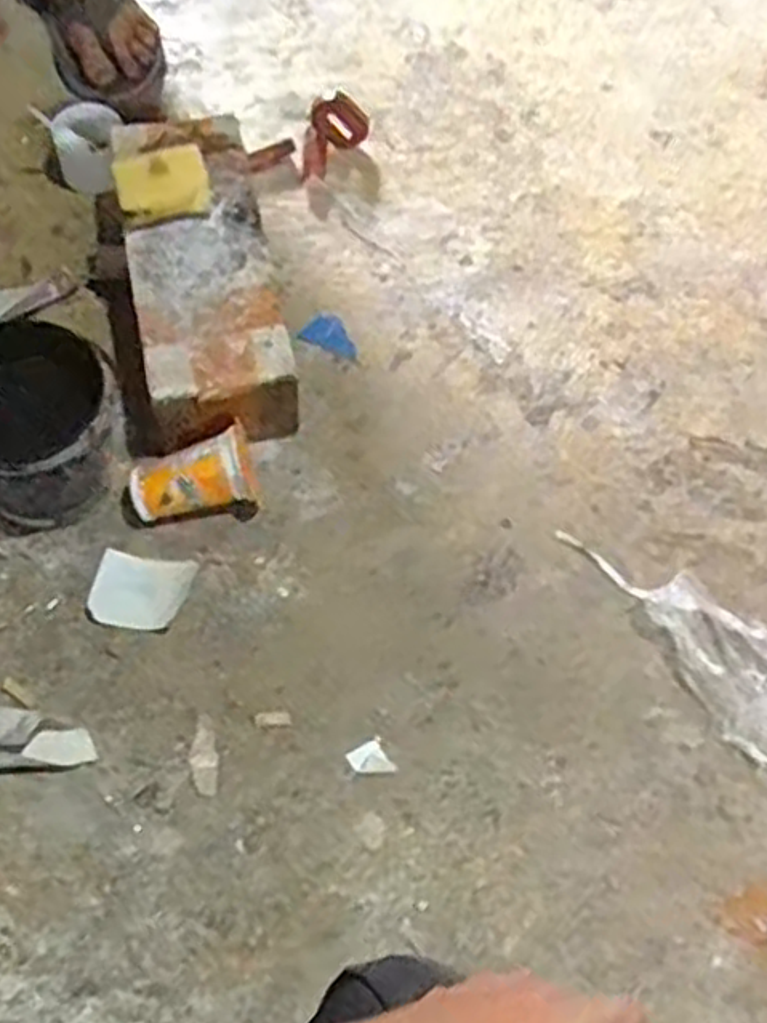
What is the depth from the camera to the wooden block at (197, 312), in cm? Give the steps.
Edge pixels: (216, 170), (278, 438)
Physical size across the view ≈ 23.3 cm
Size in the image = sqrt((278 - 216)^2 + (438 - 170)^2) = 275 px
Focal length ≈ 1000 px
Distance = focal length * physical size / size in the image = 1000 * 23.3 / 275 = 84.7 cm
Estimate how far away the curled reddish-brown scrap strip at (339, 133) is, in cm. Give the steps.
Edge pixels: (321, 97), (321, 178)
Physical size across the view ≈ 8.0 cm
Size in the image = 178 - 97 = 81 px
Distance = focal length * physical size / size in the image = 1000 * 8.0 / 81 = 98.8 cm
